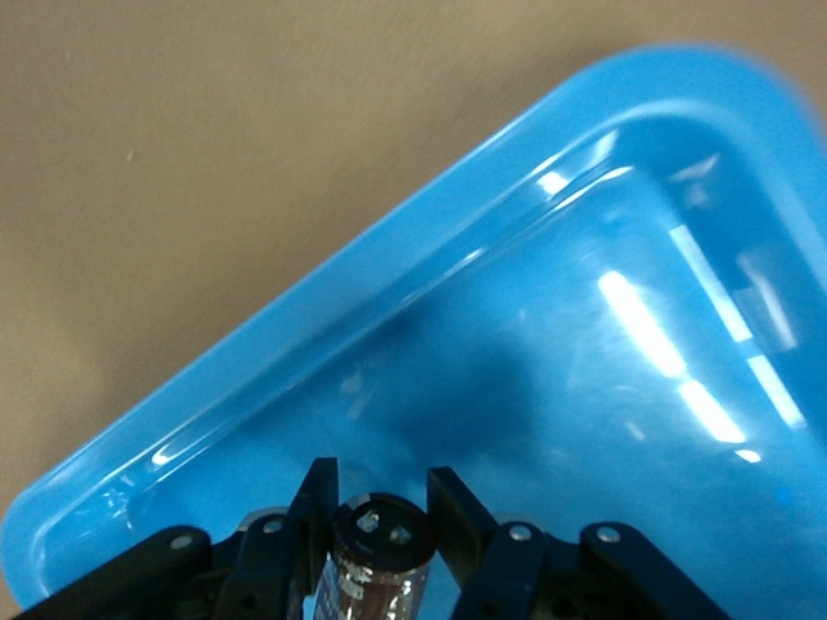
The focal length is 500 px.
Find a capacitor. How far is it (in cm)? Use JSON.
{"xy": [375, 575], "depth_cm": 12.0}
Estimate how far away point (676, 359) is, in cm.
14.7
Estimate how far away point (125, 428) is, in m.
0.14
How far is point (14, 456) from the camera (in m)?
0.19
